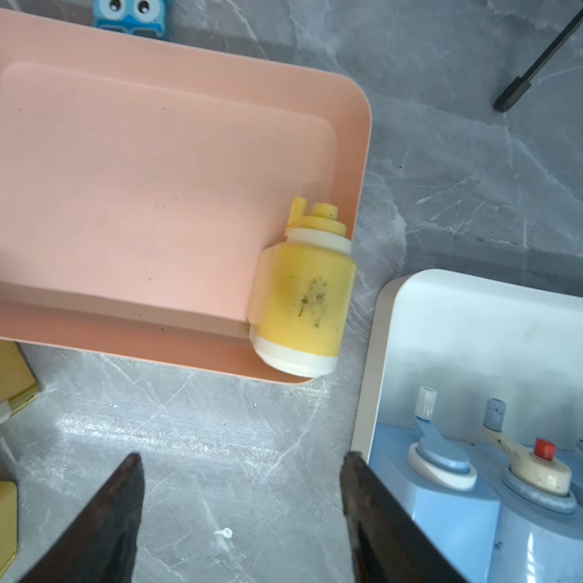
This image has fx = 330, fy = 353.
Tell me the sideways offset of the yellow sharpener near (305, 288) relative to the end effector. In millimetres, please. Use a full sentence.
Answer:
Seen from the wrist camera, the yellow sharpener near (305, 288) is offset from the fingertips by 30 millimetres to the right.
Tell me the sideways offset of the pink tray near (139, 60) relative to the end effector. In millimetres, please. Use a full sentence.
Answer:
Seen from the wrist camera, the pink tray near (139, 60) is offset from the fingertips by 71 millimetres to the left.
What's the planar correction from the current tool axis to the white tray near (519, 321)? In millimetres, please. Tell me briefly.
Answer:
Go 213 millimetres to the right and 50 millimetres down.
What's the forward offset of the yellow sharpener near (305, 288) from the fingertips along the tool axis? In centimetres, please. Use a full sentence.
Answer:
The forward offset of the yellow sharpener near (305, 288) from the gripper's fingertips along the gripper's axis is 8.4 centimetres.
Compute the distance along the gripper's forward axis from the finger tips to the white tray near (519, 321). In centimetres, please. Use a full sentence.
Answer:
The white tray near (519, 321) lies ahead of the gripper tips, along the gripper axis, by 15.5 centimetres.
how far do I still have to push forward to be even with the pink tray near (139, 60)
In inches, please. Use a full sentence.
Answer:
The forward distance from the fingertips along the gripper's pointing direction to the pink tray near (139, 60) is 7.6 inches.
